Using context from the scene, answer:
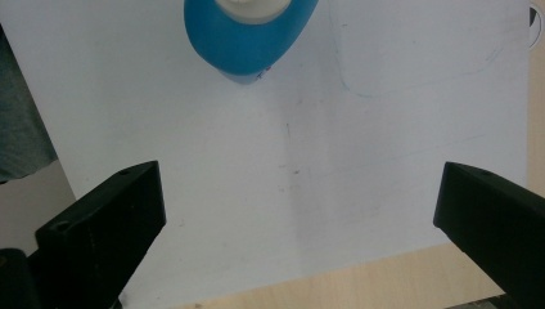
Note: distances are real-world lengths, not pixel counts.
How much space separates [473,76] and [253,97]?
233mm

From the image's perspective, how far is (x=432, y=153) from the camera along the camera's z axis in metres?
0.308

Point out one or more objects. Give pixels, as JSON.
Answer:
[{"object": "bottle", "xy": [248, 35]}]

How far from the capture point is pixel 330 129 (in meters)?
0.295

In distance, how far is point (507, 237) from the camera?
0.070 metres

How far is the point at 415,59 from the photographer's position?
0.285m

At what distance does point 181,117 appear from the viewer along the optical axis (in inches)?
11.08

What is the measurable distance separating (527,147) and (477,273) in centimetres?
16.4

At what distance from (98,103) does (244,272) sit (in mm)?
239

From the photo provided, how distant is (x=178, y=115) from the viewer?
281 millimetres

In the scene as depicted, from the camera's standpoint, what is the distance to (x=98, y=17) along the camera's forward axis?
0.256 m

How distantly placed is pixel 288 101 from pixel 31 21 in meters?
0.247

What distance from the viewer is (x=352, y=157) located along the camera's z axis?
0.304 metres

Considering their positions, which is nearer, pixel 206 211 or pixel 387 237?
pixel 206 211

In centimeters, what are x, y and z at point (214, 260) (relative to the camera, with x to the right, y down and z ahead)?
(-6.6, 12.2, 31.9)

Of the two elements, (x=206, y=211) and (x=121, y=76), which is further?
(x=206, y=211)

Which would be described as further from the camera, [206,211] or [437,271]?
[437,271]

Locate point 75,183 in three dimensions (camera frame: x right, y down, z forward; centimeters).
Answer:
(-20.4, 3.0, 28.8)
